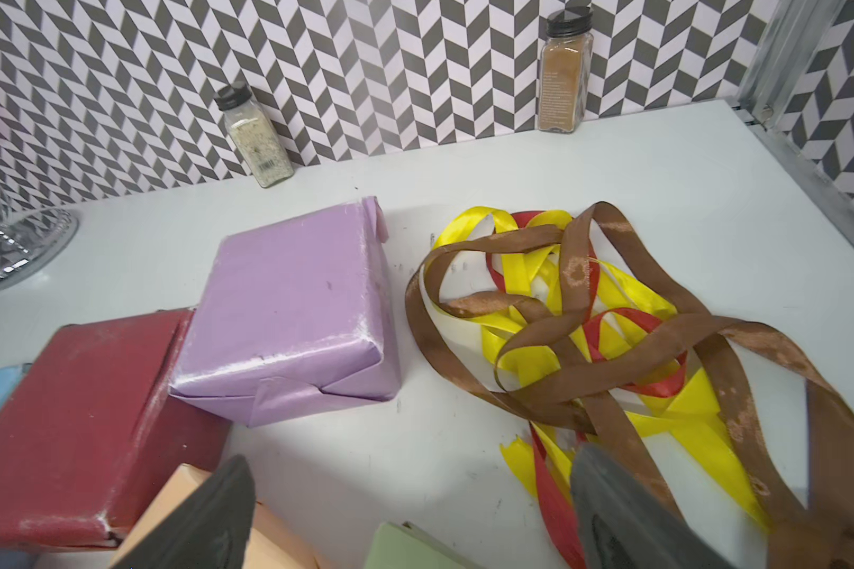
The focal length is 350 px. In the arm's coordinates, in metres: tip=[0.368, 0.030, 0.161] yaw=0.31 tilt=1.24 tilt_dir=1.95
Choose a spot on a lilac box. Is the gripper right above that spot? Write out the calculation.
Lilac box: at (288, 349)
Where the gripper would land: (448, 555)
Gap right in the picture ≈ -0.078 m
Gap up in the picture ≈ 0.083 m
Picture right, in the arm's axes = (cos(yaw), sin(yaw)) = (cos(0.31), sin(0.31)) = (0.952, 0.305)
Picture up, in the arm's axes = (-sin(yaw), cos(yaw)) = (-0.305, 0.952)
Move = gap right · picture right + gap up · picture up = -0.078 · (0.952, 0.305) + 0.083 · (-0.305, 0.952) = (-0.100, 0.055) m
Target = tip + move = (0.368, 0.030) + (-0.100, 0.055) = (0.268, 0.085) m
Distance to move = √((-0.100)² + 0.055²) = 0.114 m
Lined up (within 0.02 m)? 0.114 ≥ 0.02, so no
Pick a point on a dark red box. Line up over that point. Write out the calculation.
Dark red box: at (87, 440)
Where the gripper would land: (448, 555)
Gap right in the picture ≈ -0.203 m
Gap up in the picture ≈ 0.045 m
Picture right, in the arm's axes = (cos(yaw), sin(yaw)) = (cos(0.31), sin(0.31)) = (0.952, 0.305)
Picture up, in the arm's axes = (-sin(yaw), cos(yaw)) = (-0.305, 0.952)
Move = gap right · picture right + gap up · picture up = -0.203 · (0.952, 0.305) + 0.045 · (-0.305, 0.952) = (-0.207, -0.019) m
Target = tip + move = (0.368, 0.030) + (-0.207, -0.019) = (0.161, 0.011) m
Distance to move = √((-0.207)² + (-0.019)²) = 0.208 m
Already lined up (within 0.02 m)? 0.208 ≥ 0.02, so no
